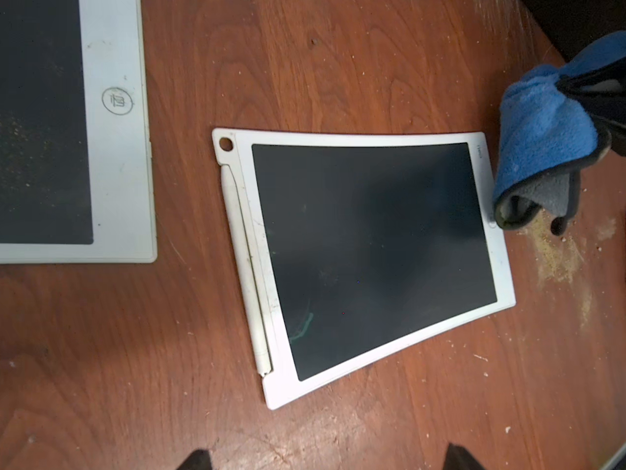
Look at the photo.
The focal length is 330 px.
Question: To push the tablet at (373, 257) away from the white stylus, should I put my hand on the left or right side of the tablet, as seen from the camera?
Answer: left

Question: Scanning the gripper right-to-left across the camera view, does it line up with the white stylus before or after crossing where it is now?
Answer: after

